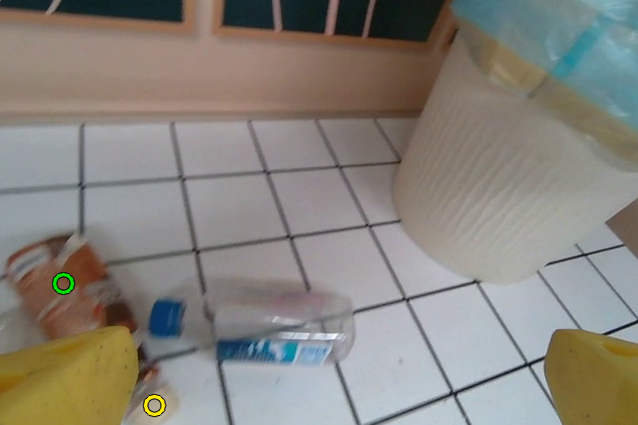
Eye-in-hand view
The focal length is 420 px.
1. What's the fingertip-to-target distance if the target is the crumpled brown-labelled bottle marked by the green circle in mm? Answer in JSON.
{"result_mm": 289}
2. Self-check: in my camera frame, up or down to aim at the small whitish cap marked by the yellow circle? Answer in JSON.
{"result": "down"}
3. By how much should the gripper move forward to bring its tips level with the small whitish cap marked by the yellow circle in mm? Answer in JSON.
{"result_mm": 124}
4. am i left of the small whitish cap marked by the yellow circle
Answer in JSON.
{"result": false}
